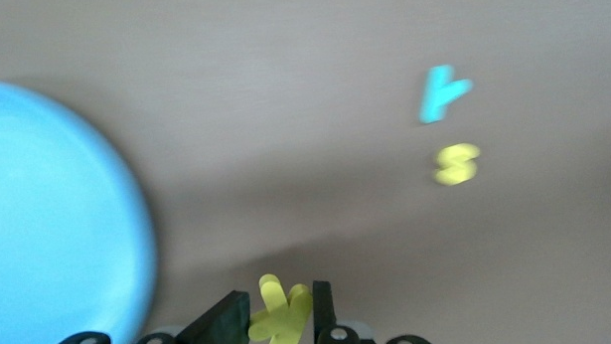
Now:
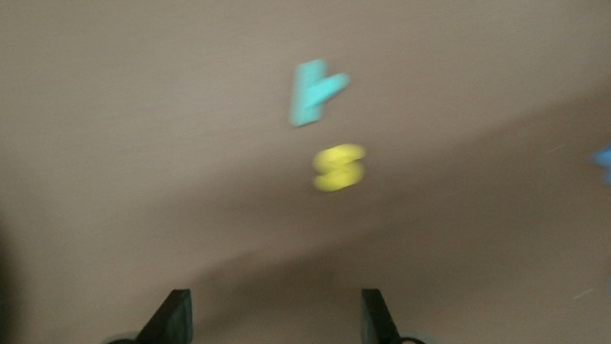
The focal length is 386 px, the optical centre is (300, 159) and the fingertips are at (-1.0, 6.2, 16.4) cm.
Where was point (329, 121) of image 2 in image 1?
[452, 121]
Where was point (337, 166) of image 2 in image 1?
[455, 163]
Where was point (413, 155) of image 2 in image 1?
[523, 158]
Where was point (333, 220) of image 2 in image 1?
[446, 211]
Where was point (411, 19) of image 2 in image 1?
[534, 33]
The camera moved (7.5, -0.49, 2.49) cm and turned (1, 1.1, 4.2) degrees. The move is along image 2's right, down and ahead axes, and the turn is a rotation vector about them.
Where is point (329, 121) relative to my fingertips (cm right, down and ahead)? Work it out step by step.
Match in image 1: (452, 121)
Lens distortion: small
Without the rotation = (452, 121) rotated by (-1, -1.1, -4.2) degrees = (440, 117)
Parallax in x = 440 - 329 = 111 px
Pixels from centre = 440 - 300 = 140 px
Depth = (focal length * move right - pixels from centre * move ahead) / parallax = (386 * 7.5 - 140 * 2.49) / 111 = (2895 - 348.6) / 111 = 2546.4 / 111 = 22.9 cm
Right of the camera = (x - centre x) * depth / focal length = (329 - 300) * 22.9 / 386 = 1.7 cm
Down from the camera = (y - centre y) * depth / focal length = (121 - 159) * 22.9 / 386 = -2.3 cm
Offset = (right, down, depth) - fingertips = (1.7, -2.3, 22.9) - (-1.0, 6.2, 16.4) = (2.7, -8.5, 6.5) cm
Between the fingers? no
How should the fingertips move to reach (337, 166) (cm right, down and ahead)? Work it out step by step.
Match in image 1: (455, 163)
Lens distortion: small
Without the rotation = (455, 163) rotated by (-1, -1.1, -4.2) degrees = (447, 159)
Parallax in x = 447 - 337 = 110 px
Pixels from centre = 447 - 300 = 147 px
Depth = (focal length * move right - pixels from centre * move ahead) / parallax = (386 * 7.5 - 147 * 2.49) / 110 = (2895 - 366.03) / 110 = 2528.97 / 110 = 23.0 cm
Right of the camera = (x - centre x) * depth / focal length = (337 - 300) * 23.0 / 386 = 2.2 cm
Down from the camera = (y - centre y) * depth / focal length = (166 - 159) * 23.0 / 386 = 0.4 cm
Offset = (right, down, depth) - fingertips = (2.2, 0.4, 23.0) - (-1.0, 6.2, 16.4) = (3.2, -5.8, 6.6) cm
Between the fingers? no
